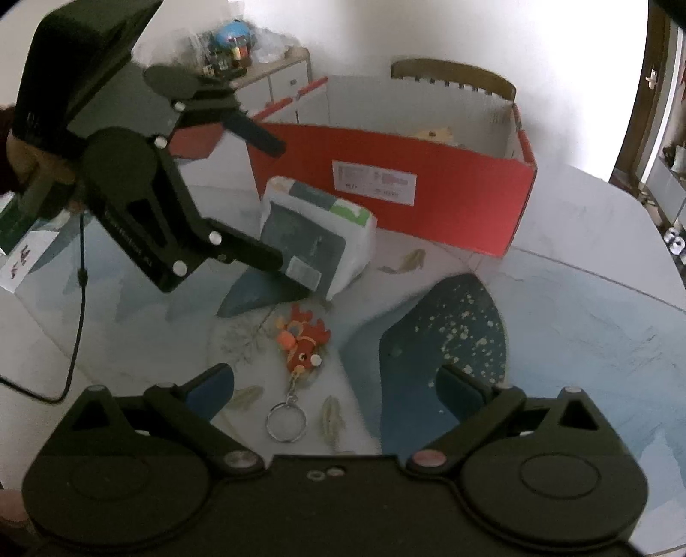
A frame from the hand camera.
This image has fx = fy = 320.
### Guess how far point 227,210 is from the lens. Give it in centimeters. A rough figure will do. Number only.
37

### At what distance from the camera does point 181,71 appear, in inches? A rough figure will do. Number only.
6

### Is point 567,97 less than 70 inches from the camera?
yes

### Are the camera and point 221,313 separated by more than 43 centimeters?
no

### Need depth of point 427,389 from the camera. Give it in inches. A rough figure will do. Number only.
8

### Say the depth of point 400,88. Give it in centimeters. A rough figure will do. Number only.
37

